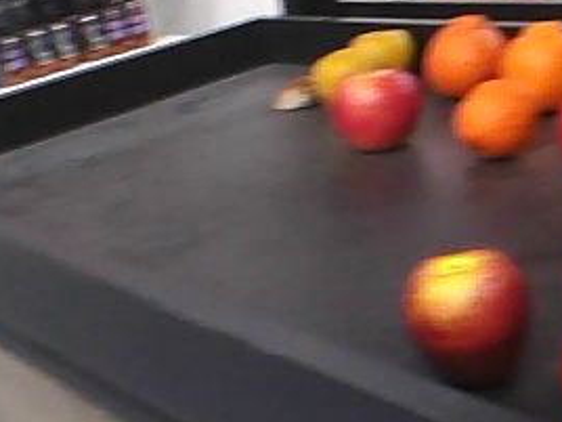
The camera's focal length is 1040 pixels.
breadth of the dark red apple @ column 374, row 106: 10 centimeters
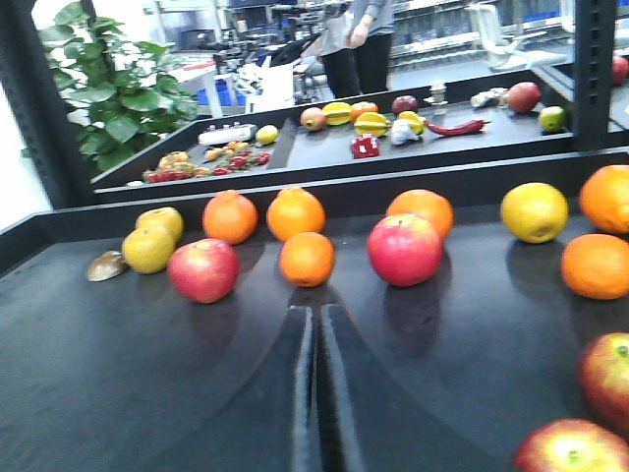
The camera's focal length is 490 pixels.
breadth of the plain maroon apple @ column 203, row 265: 10 centimeters
